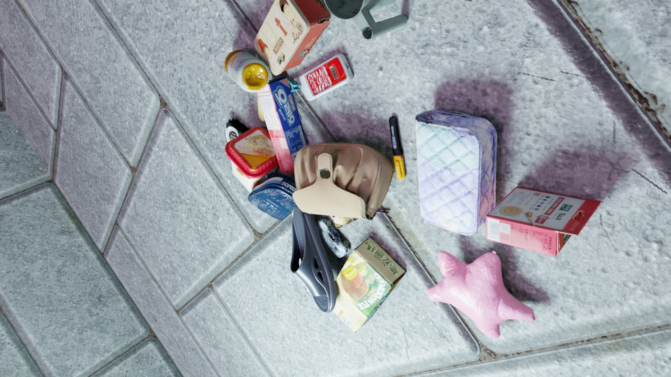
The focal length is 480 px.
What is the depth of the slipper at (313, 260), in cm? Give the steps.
Edges: (294, 208), (328, 312)
Actual size across the view: about 26.0 cm
Apparent size = sqrt((328 - 294)^2 + (312 - 208)^2) = 109 px
Depth = focal length * actual size / apparent size = 480 * 26.0 / 109 = 114.5 cm
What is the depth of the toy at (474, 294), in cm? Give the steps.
Edges: (438, 253), (534, 319)
Actual size across the view: about 21.0 cm
Apparent size = sqrt((534 - 438)^2 + (319 - 253)^2) = 116 px
Depth = focal length * actual size / apparent size = 480 * 21.0 / 116 = 86.9 cm
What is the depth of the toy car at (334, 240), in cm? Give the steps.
Edges: (319, 219), (347, 255)
Actual size across the view: about 10.7 cm
Apparent size = sqrt((347 - 319)^2 + (255 - 219)^2) = 46 px
Depth = focal length * actual size / apparent size = 480 * 10.7 / 46 = 111.7 cm
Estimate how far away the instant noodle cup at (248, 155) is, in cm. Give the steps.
Edges: (240, 134), (263, 179)
Actual size across the view: about 12.2 cm
Apparent size = sqrt((263 - 240)^2 + (179 - 134)^2) = 51 px
Depth = focal length * actual size / apparent size = 480 * 12.2 / 51 = 114.8 cm
